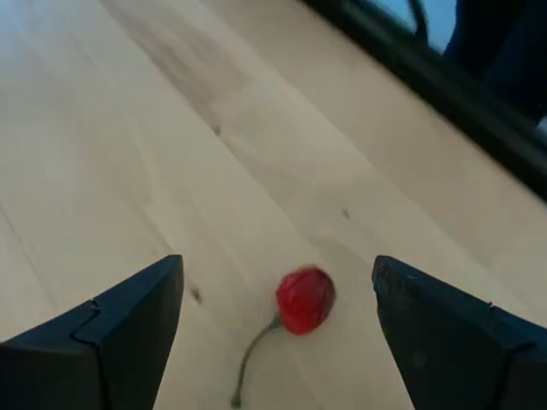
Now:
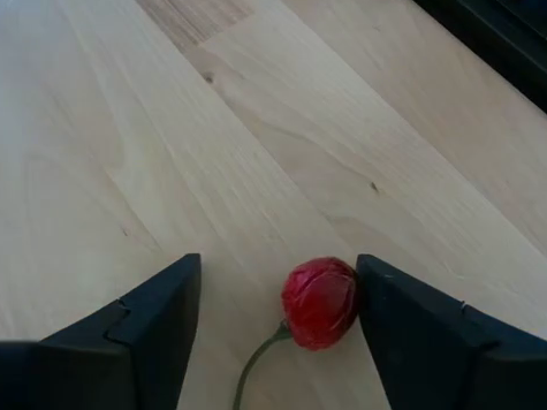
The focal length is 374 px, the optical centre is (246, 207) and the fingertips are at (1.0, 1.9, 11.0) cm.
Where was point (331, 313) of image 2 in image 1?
[312, 306]
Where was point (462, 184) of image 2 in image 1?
[417, 213]
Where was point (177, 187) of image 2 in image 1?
[194, 216]
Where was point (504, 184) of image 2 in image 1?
[452, 213]
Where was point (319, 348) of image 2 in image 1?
[303, 333]
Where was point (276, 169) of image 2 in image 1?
[270, 202]
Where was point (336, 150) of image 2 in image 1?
[317, 186]
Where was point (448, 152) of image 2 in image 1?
[407, 188]
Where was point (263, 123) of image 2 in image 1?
[259, 166]
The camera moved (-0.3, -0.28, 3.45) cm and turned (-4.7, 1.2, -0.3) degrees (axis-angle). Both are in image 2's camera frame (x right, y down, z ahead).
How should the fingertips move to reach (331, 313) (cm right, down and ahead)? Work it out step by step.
In image 1: (312, 306)
Lens distortion: small
With the camera's turn undone = (312, 306) rotated by (4.7, -1.2, 0.3) degrees = (302, 274)
Parallax in y = 274 − 313 = -39 px
Pixels from centre = 274 − 207 = 67 px
Depth = (focal length × move down − pixels from centre × move ahead) ÷ parallax = (374 × (-0.28) − 67 × 3.45) ÷ (-39) = (-104.72 − 231.15) ÷ (-39) = -335.87 ÷ (-39) = 8.6 cm
Right of the camera = (x − centre x) × depth ÷ focal length = (331 − 246) × 8.6 ÷ 374 = 2.0 cm
Down from the camera = (y − centre y) × depth ÷ focal length = (313 − 207) × 8.6 ÷ 374 = 2.4 cm
From the fingertips = (right, down, depth) − fingertips = (2.0, 2.4, 8.6) − (1.0, 1.9, 11.0) = (1.0, 0.5, -2.4) cm
Between the fingers? yes
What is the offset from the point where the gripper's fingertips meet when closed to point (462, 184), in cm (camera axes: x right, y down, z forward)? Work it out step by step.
In image 1: (417, 213)
Lens distortion: small
With the camera's turn undone = (417, 213) rotated by (4.7, -1.2, 0.3) degrees = (408, 183)
Parallax in x = 408 − 462 = -54 px
Pixels from centre = 408 − 246 = 162 px
Depth = (focal length × move right − pixels from centre × move ahead) ÷ parallax = (374 × (-0.3) − 162 × 3.45) ÷ (-54) = (-112.2 − 558.9) ÷ (-54) = -671.1 ÷ (-54) = 12.4 cm
Right of the camera = (x − centre x) × depth ÷ focal length = (462 − 246) × 12.4 ÷ 374 = 7.2 cm
Down from the camera = (y − centre y) × depth ÷ focal length = (184 − 207) × 12.4 ÷ 374 = -0.8 cm
From the fingertips = (right, down, depth) − fingertips = (7.2, -0.8, 12.4) − (1.0, 1.9, 11.0) = (6.2, -2.7, 1.4) cm
Between the fingers? no
